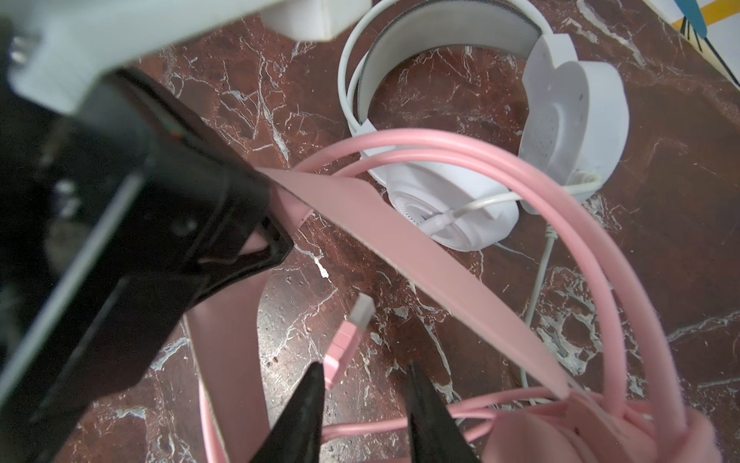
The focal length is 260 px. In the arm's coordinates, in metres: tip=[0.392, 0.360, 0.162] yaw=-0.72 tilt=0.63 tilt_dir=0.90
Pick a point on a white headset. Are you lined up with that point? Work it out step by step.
White headset: at (461, 206)
Going straight down, the gripper lands at: (366, 312)
Error right in the picture ≈ 0.058 m
Error up in the picture ≈ 0.069 m
Picture right, in the arm's axes = (cos(yaw), sin(yaw)) = (cos(-0.72), sin(-0.72)) = (0.752, -0.659)
Picture up, in the arm's axes = (-sin(yaw), cos(yaw)) = (0.659, 0.752)
Move = error right × picture right + error up × picture up = 0.058 × (0.752, -0.659) + 0.069 × (0.659, 0.752) = (0.089, 0.014) m
Target = tip + move = (0.392, 0.360) + (0.089, 0.014) = (0.481, 0.374) m
Length of the move = √(0.089² + 0.014²) = 0.090 m
Lined up (within 0.02 m)? 0.090 ≥ 0.02, so no
